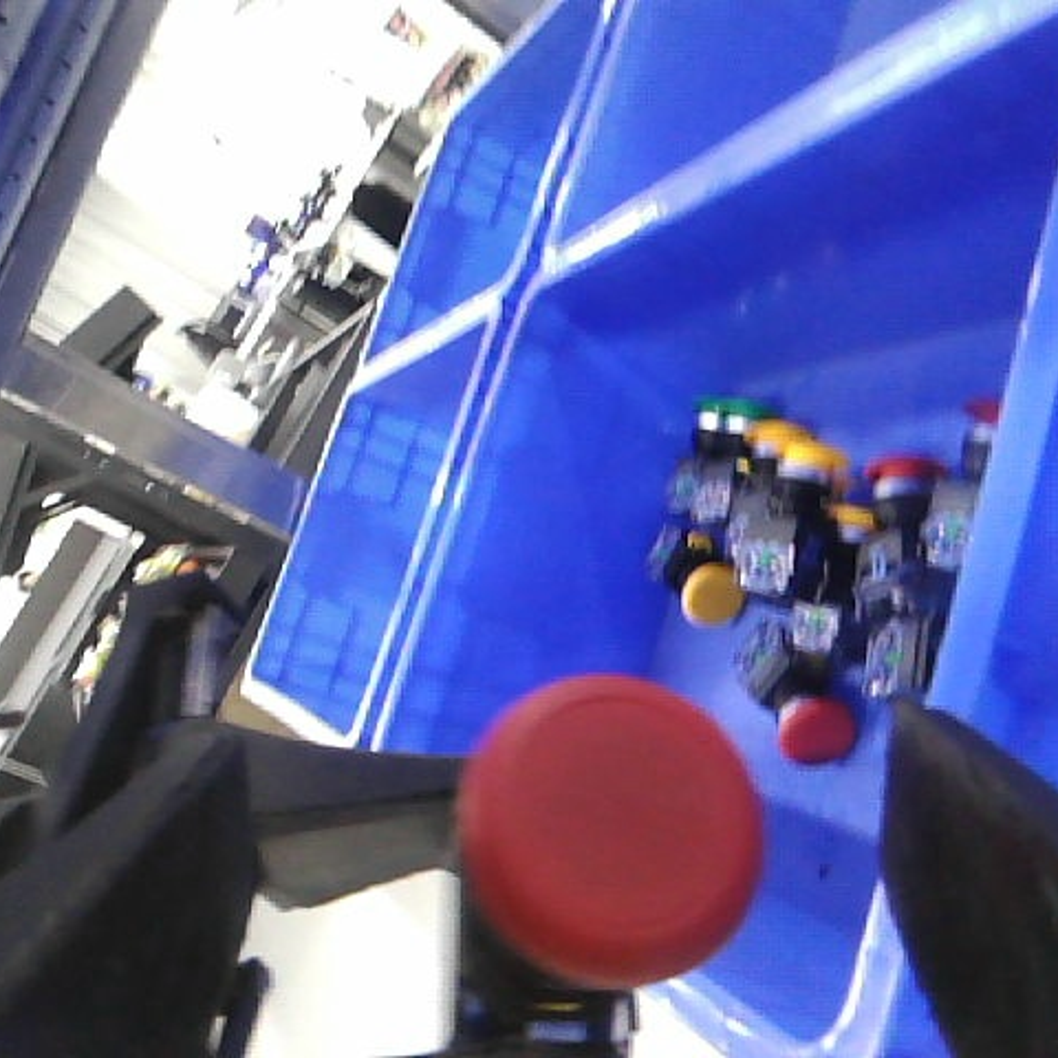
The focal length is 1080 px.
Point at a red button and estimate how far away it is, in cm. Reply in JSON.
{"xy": [607, 799], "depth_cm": 14.1}
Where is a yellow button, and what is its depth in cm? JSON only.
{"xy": [710, 596], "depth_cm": 62.4}
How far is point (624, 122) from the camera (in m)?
0.704
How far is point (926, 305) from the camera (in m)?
0.529
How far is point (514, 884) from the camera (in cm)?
13.3
